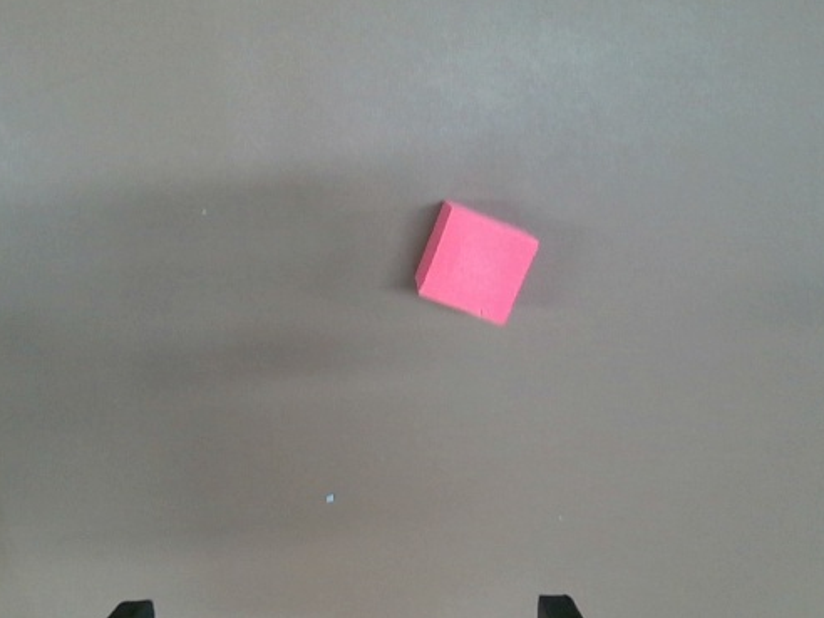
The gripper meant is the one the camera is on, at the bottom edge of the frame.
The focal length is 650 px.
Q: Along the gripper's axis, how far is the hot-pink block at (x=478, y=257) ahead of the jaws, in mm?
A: Roughly 268 millimeters ahead of the tips.
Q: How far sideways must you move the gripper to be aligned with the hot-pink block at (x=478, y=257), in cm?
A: For the hot-pink block at (x=478, y=257): 6.9 centimeters to the right.
